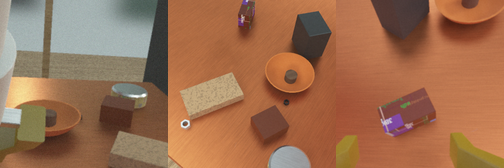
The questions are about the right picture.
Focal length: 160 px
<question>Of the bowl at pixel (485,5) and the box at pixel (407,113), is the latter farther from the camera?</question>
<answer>no</answer>
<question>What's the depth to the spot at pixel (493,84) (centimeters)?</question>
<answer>Somewhere near 26.2 cm.</answer>
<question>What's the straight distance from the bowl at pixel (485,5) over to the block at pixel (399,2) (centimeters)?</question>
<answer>About 17.1 cm apart.</answer>
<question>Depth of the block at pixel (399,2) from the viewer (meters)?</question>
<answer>The depth is 0.249 m.</answer>
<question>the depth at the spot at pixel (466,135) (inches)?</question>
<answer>The spot at pixel (466,135) sits about 9.3 in away.</answer>
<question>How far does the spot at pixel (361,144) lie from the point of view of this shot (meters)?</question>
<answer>The spot at pixel (361,144) sits about 0.242 m away.</answer>
